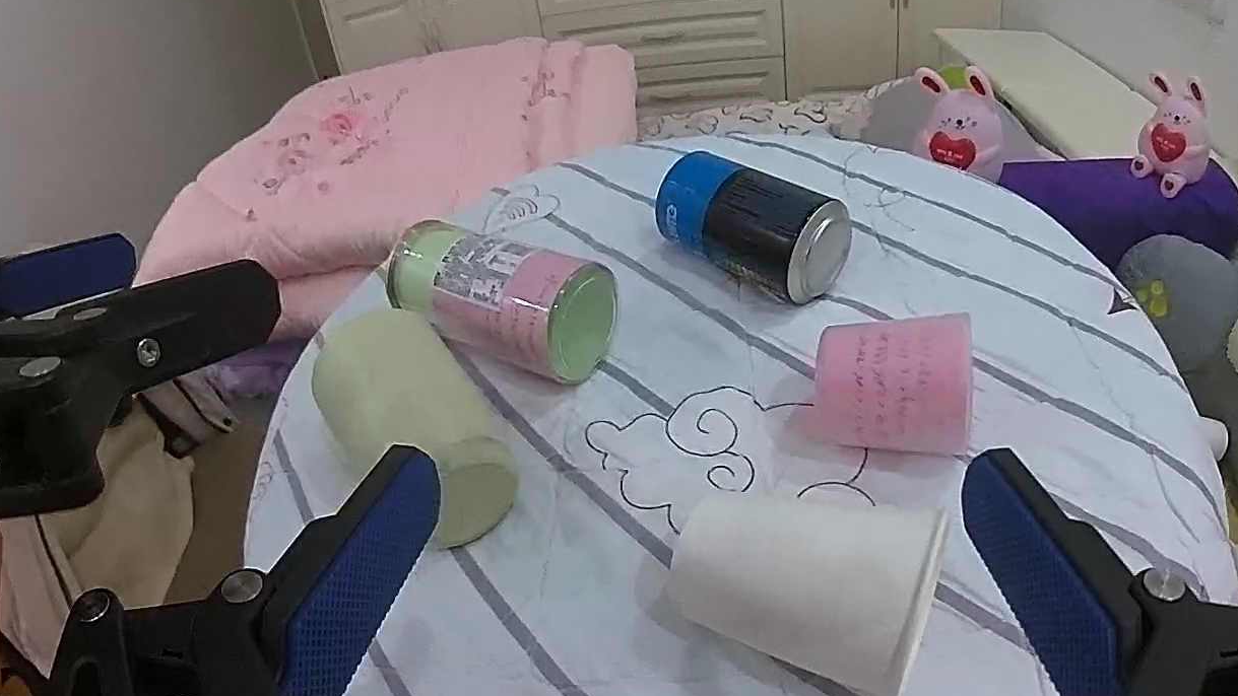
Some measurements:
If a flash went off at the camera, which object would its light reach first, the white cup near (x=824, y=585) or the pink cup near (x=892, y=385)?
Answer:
the white cup
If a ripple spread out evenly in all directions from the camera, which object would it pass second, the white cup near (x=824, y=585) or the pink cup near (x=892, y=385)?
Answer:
the pink cup
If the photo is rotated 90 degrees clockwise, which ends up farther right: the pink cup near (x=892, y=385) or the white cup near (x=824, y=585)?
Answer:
the pink cup
